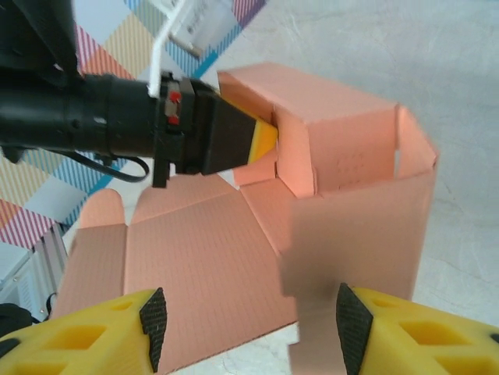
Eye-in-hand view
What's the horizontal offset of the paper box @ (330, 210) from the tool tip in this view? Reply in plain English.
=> The side offset from the fingertips to the paper box @ (330, 210) works out to 2.4 centimeters right.
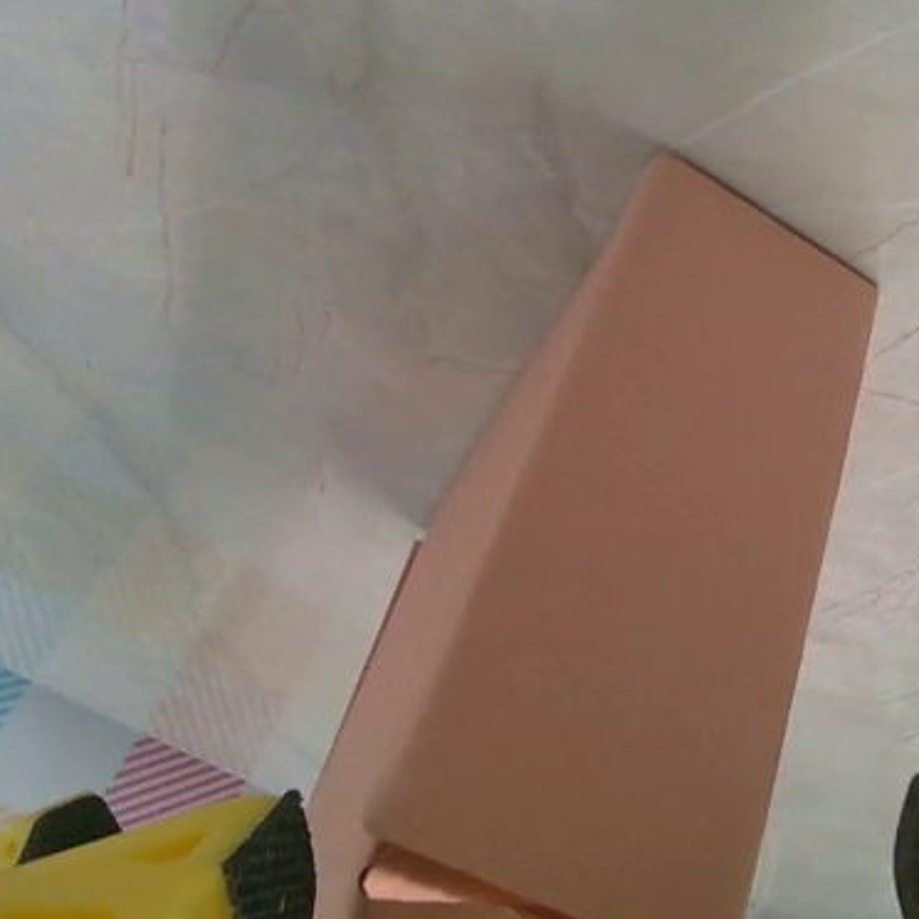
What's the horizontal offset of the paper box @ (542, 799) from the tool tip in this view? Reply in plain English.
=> The side offset from the fingertips to the paper box works out to 0.6 centimeters left.
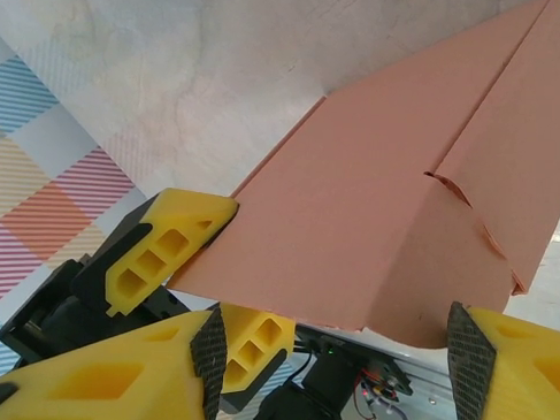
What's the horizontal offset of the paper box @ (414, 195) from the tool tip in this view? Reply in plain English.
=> The side offset from the fingertips to the paper box works out to 1.9 centimeters right.
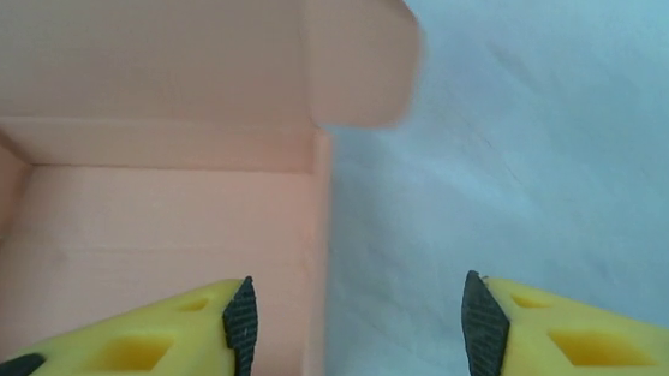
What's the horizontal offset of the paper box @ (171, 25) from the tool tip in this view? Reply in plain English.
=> The side offset from the fingertips to the paper box works out to 6.0 centimeters left.
